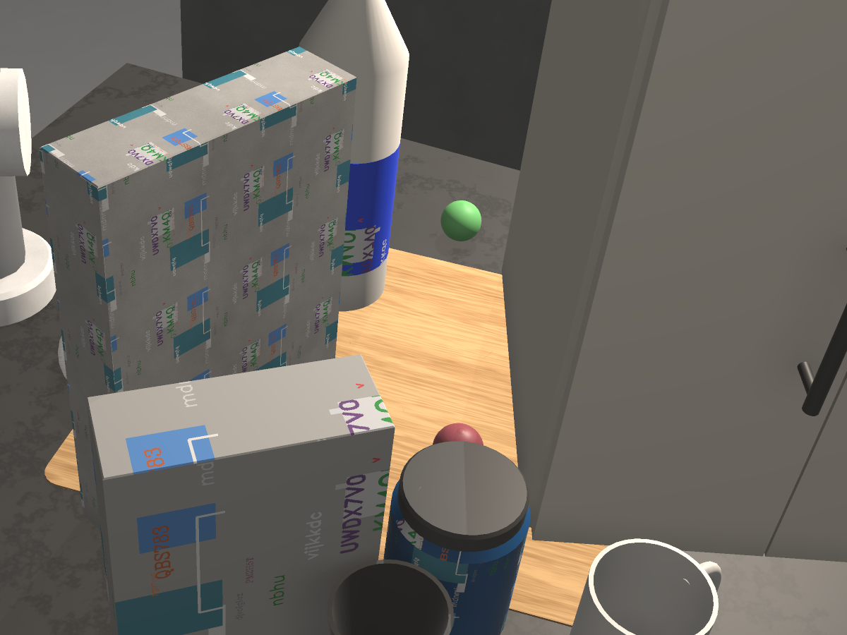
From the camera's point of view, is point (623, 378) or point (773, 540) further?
point (773, 540)

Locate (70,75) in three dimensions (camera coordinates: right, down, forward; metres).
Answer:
(-0.766, -0.525, 2.537)

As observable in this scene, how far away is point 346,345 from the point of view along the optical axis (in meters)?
1.007

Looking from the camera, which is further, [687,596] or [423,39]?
[423,39]

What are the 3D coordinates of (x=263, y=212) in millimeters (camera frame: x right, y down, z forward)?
(-101, -67, 736)

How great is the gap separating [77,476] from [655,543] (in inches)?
16.63

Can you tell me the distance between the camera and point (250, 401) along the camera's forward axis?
0.649 m

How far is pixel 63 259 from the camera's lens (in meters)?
0.680

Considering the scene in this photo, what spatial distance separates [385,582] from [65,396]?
34.6 centimetres

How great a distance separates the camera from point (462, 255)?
1.130 metres

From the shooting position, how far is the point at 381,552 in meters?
0.838

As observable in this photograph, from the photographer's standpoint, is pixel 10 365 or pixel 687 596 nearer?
pixel 687 596

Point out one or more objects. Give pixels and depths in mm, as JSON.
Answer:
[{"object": "box", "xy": [239, 497], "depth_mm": 639}, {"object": "ball", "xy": [461, 221], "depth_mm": 1119}]

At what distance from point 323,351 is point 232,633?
23.5 cm

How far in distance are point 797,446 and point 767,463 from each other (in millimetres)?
24

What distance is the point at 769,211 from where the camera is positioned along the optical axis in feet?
2.205

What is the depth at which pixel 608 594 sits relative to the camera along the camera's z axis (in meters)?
0.764

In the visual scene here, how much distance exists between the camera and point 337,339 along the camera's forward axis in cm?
101.2
